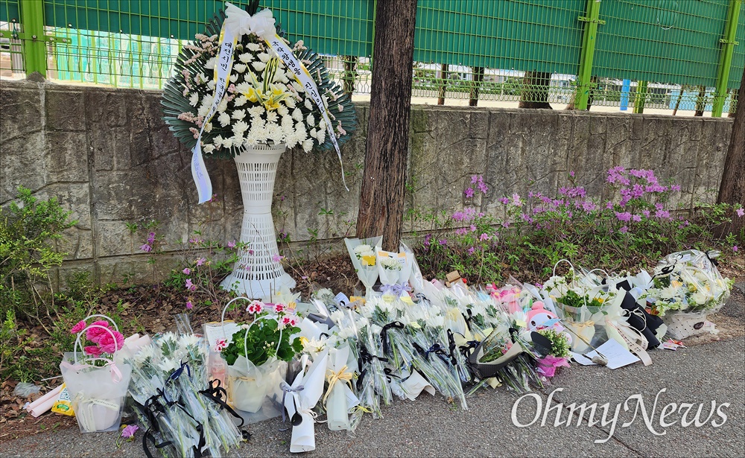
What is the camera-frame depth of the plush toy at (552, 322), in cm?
335.0
